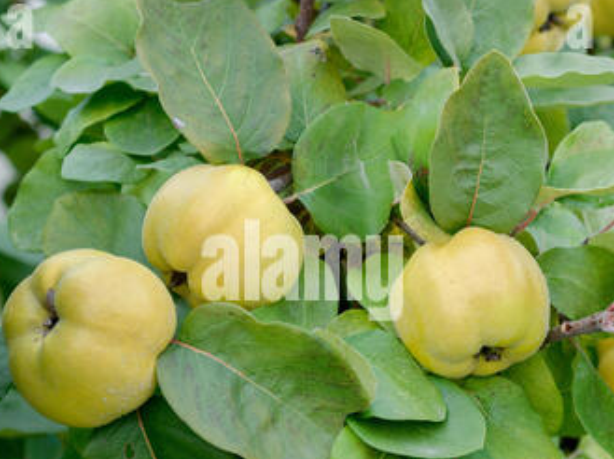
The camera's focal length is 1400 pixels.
the green leaf seen at x=260, y=389 measured width:
0.06 meters
the green leaf seen at x=260, y=389 depth:
0.65 meters
the ripe yellow fruit seen at x=86, y=336 camera distance:
0.64 meters
width (the ripe yellow fruit seen at x=86, y=336):
0.08 meters
point-to-point distance the green leaf seen at x=260, y=389–the ripe yellow fruit seen at x=86, y=336:
0.08 meters
